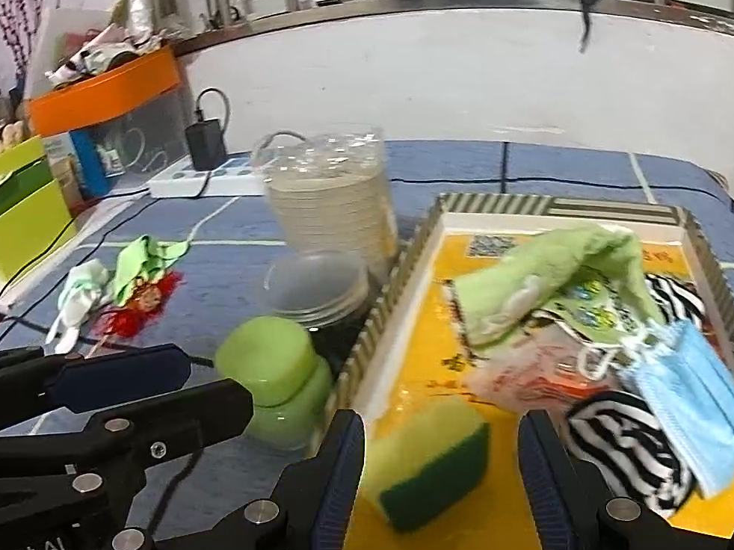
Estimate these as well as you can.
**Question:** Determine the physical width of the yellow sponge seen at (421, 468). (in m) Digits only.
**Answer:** 0.058

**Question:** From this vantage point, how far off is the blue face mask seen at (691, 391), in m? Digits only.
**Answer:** 0.187

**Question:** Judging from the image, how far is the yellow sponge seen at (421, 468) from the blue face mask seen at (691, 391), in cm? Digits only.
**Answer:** 12.7

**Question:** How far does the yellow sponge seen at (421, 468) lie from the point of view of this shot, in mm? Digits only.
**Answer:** 175

